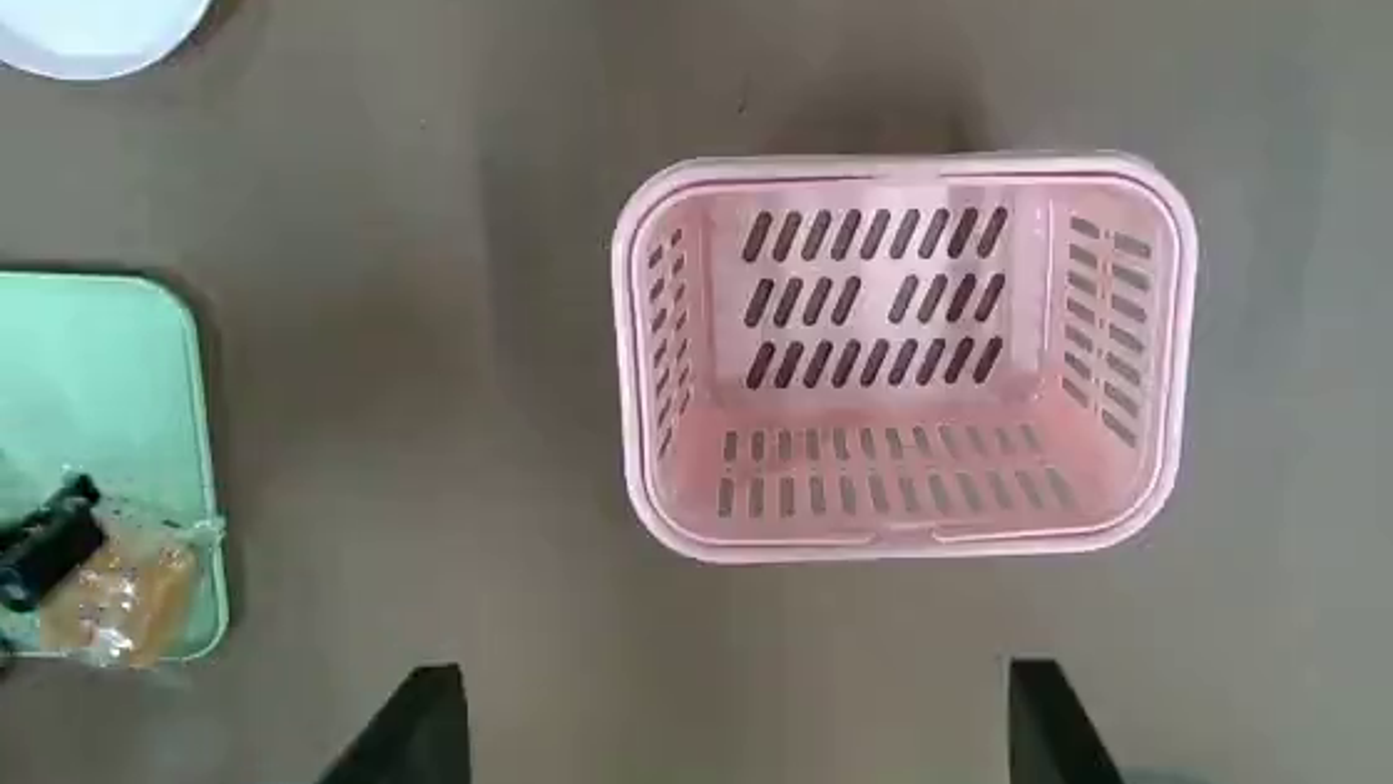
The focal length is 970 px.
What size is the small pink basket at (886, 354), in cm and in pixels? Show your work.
Actual size ≈ 27.4 cm
Edge pixels: (620, 363), (1187, 349)
Size in pixels = √((1187 - 620)² + (363 - 349)²) = 567 px
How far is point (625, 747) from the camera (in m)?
0.688
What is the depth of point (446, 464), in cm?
63.1
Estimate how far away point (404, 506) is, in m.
0.639
